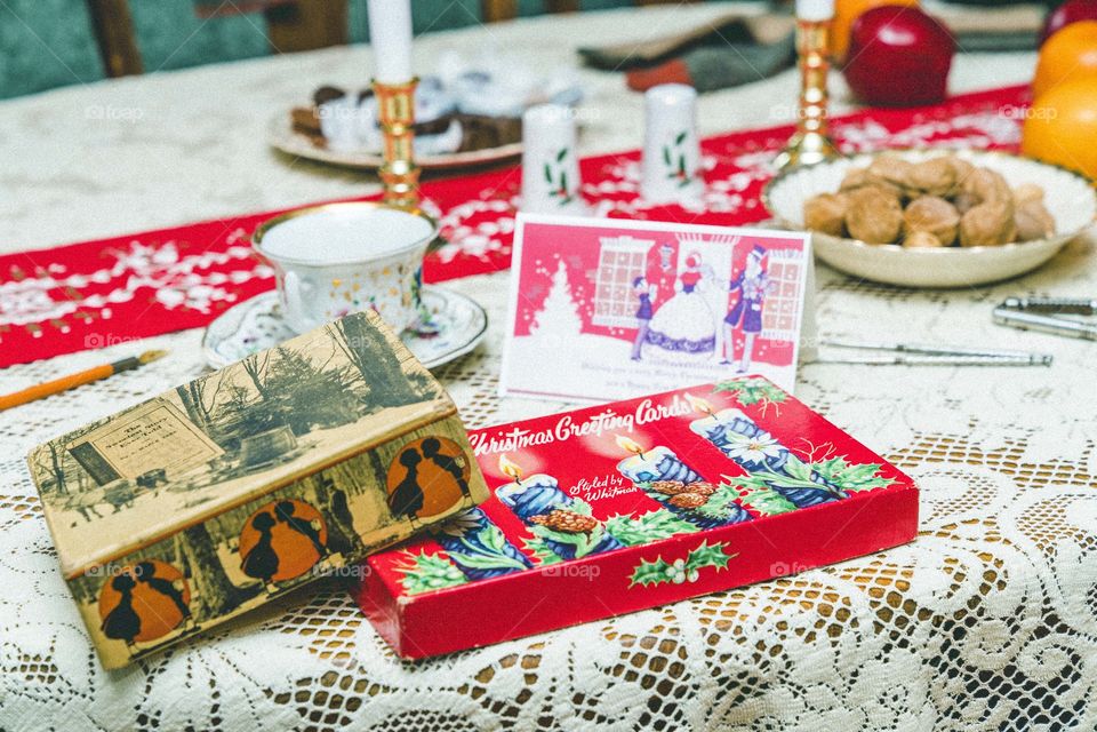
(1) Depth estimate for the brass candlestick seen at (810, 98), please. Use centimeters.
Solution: The brass candlestick seen at (810, 98) sits about 110.5 cm away.
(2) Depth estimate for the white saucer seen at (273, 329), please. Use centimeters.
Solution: The white saucer seen at (273, 329) sits about 87.7 cm away.
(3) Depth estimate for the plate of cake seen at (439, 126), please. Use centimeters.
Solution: The plate of cake seen at (439, 126) sits about 115.1 cm away.
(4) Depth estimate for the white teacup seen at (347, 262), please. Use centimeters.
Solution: The white teacup seen at (347, 262) sits about 81.7 cm away.
